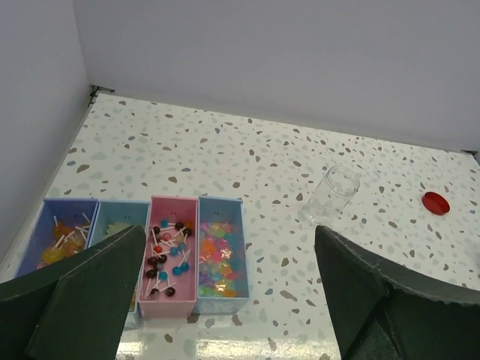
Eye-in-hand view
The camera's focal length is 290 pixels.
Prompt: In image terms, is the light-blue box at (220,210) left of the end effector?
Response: yes

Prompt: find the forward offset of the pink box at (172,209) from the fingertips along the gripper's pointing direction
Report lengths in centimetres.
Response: about 21.4cm

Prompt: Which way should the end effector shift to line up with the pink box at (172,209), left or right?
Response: left

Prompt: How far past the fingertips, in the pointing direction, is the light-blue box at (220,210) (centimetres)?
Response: about 22.5cm

